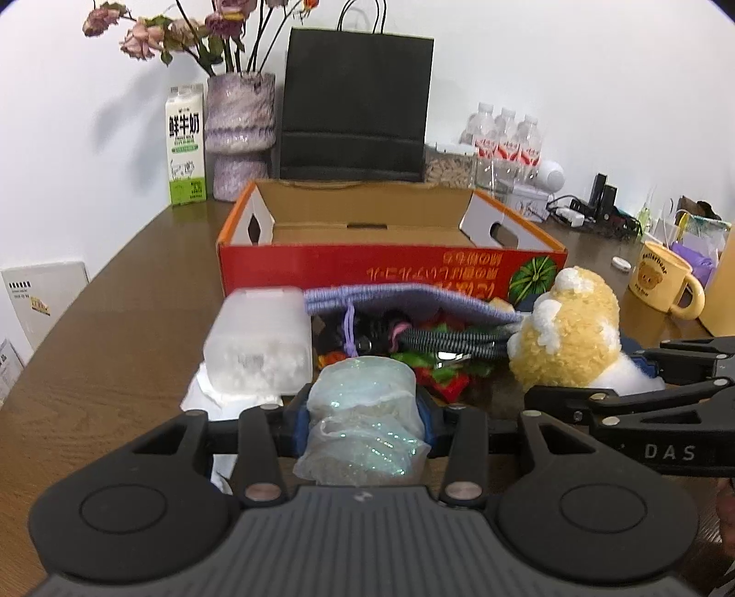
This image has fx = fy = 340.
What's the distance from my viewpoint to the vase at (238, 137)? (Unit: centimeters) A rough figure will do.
51 cm.
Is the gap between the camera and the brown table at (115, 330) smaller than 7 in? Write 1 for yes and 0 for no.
0
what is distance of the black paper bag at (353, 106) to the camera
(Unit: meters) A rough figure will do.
0.52 m.
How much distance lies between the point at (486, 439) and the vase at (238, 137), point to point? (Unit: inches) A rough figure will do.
23 in.
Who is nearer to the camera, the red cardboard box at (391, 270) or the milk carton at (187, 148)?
The red cardboard box.
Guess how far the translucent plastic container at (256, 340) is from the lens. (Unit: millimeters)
190 mm.
